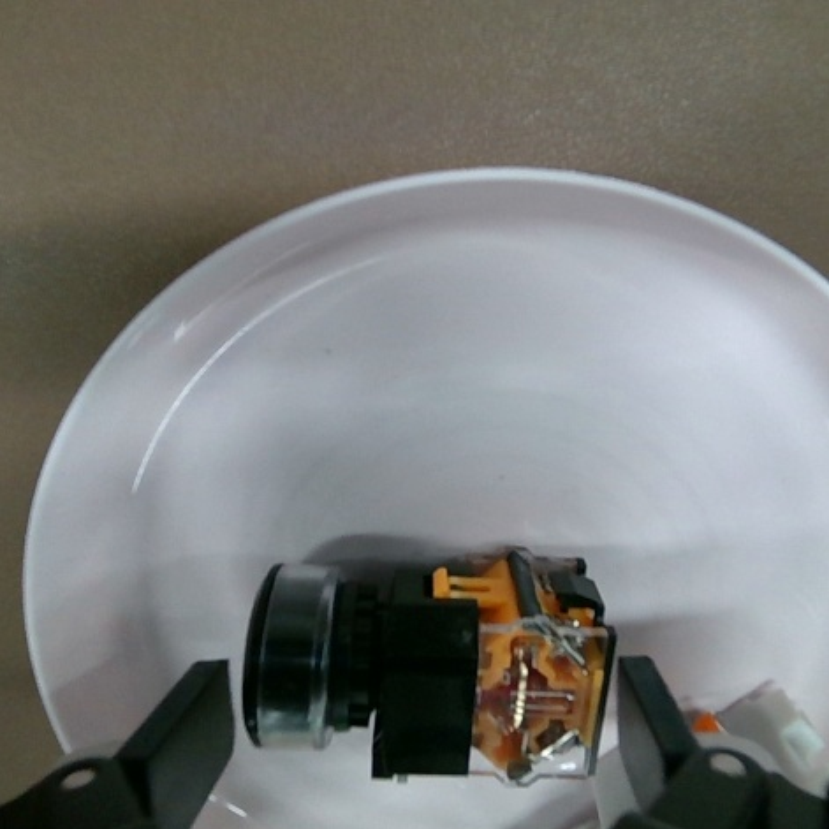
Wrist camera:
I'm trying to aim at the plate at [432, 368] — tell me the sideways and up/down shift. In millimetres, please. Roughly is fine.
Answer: Right: 4 mm; up: 74 mm.
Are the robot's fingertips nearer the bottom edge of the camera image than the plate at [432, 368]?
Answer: Yes.
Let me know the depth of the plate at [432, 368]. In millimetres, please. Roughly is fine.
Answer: About 132 mm.
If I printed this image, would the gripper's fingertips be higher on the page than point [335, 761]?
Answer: Yes.
